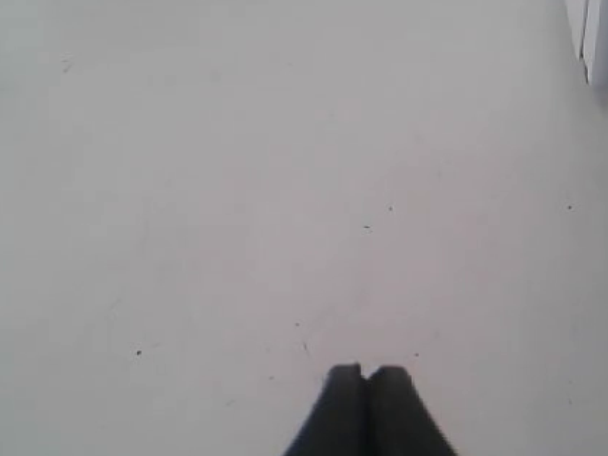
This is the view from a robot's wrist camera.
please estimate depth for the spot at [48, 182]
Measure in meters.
0.399m
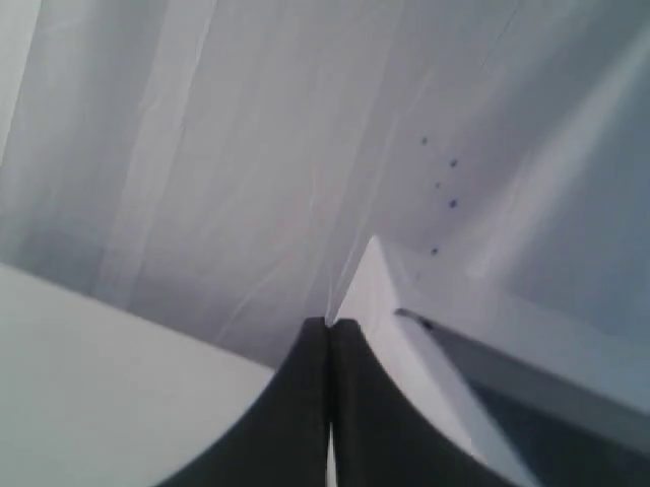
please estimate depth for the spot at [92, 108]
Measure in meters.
0.682m
